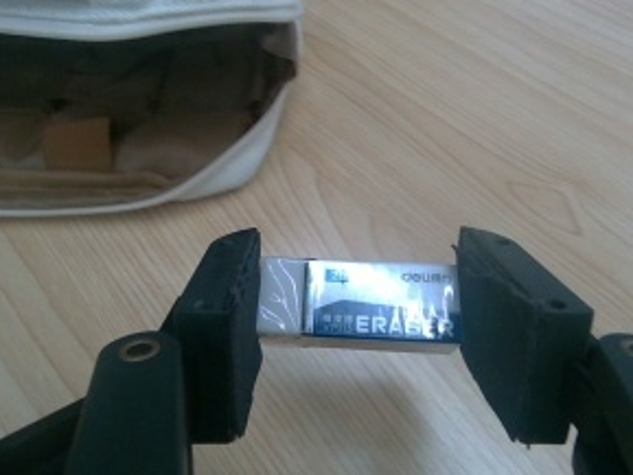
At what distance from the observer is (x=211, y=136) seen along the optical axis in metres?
0.188

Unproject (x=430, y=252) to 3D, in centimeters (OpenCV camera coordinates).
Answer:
(4.0, 0.5, 16.9)

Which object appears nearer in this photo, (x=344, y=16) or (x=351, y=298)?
(x=351, y=298)

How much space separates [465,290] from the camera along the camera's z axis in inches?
3.40

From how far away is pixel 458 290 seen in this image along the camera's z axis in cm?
8.9

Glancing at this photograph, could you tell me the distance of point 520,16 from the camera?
0.776ft

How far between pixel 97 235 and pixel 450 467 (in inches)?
5.62

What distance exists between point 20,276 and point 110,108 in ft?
0.241

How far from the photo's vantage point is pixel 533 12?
23.8 cm

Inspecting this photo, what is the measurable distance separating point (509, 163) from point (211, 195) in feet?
0.387

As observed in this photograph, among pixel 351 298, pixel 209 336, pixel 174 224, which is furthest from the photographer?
pixel 174 224

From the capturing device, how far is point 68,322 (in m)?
0.159

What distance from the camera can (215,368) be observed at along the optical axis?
0.064 m

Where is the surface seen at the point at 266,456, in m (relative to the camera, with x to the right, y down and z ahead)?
(-0.014, 0.063, 0.136)

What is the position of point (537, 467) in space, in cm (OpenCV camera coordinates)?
(6.2, 6.4, 13.2)

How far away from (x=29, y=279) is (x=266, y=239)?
85 mm

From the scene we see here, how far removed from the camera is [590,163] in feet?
0.615

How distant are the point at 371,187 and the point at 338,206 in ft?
0.052

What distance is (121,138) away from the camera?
0.613ft

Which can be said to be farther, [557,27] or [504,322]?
[557,27]

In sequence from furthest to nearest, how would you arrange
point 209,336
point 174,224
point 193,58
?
point 193,58 > point 174,224 > point 209,336

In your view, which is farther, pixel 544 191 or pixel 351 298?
pixel 544 191

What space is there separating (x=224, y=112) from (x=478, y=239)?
13.7cm
